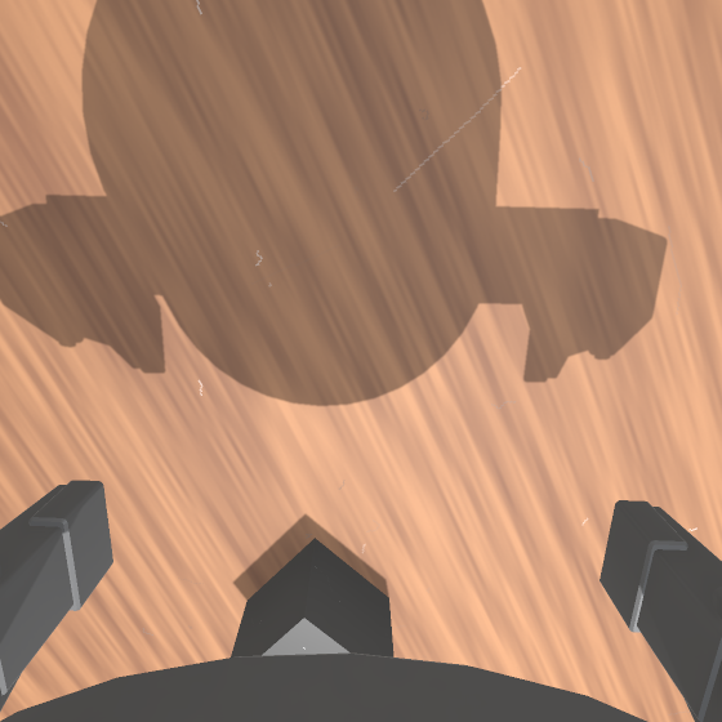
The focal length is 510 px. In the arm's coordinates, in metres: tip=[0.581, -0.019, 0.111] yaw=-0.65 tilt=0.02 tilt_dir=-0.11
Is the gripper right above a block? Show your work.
Block: at (316, 610)
Going straight down, the gripper lands at: (357, 413)
Offset right in the image ≈ -0.011 m
Offset up in the image ≈ -0.051 m
Image right, in the arm's axes = (cos(yaw), sin(yaw)) = (cos(-0.65), sin(-0.65)) = (0.796, -0.605)
Image up, in the arm's axes = (-sin(yaw), cos(yaw)) = (0.605, 0.796)
Move = offset right × image right + offset up × image up = -0.011 × (0.796, -0.605) + (-0.051) × (0.605, 0.796) = (-0.040, -0.034) m
Target = tip + move = (0.581, -0.019) + (-0.040, -0.034) = (0.541, -0.053) m
Length of the move = √((-0.040)² + (-0.034)²) = 0.052 m
Lined up (within 0.02 m)? 0.052 ≥ 0.02, so no
